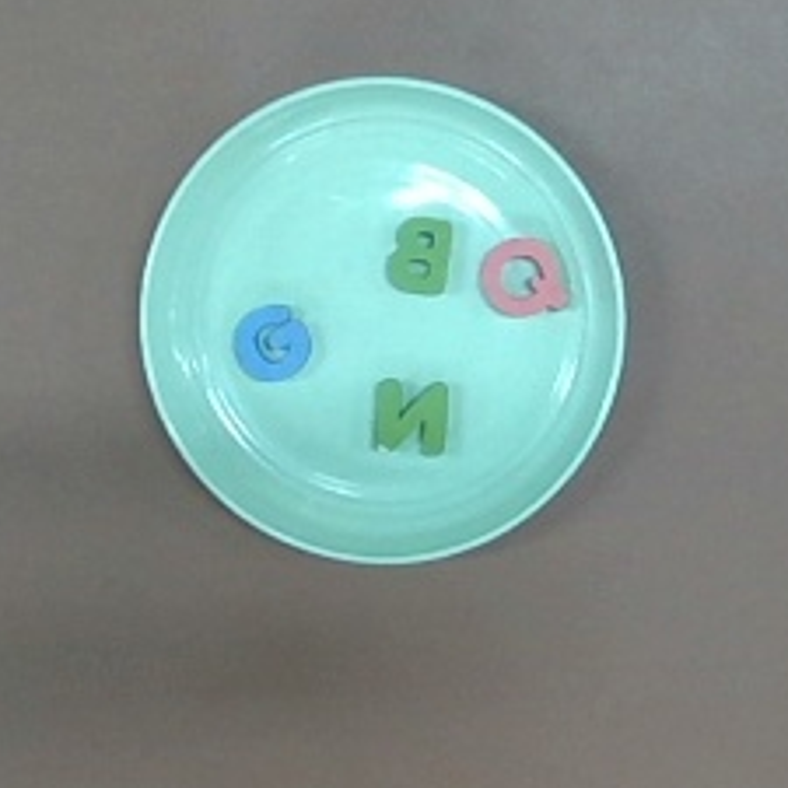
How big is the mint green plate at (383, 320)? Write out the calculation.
True span ≈ 19.8 cm
Edges: (211, 148), (556, 493)
Apparent span = √((556 - 211)² + (493 - 148)²) = 488 px
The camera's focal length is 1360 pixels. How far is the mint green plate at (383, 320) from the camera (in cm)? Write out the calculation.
Distance = focal length × true span / apparent span = 1360 × 19.8 / 488 = 55.2 cm
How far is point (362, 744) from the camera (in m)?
0.615
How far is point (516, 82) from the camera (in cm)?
55.7
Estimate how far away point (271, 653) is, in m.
0.608
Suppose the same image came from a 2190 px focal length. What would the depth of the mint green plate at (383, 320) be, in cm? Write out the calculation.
Distance = focal length × true span / apparent span = 2190 × 19.8 / 488 = 88.9 cm
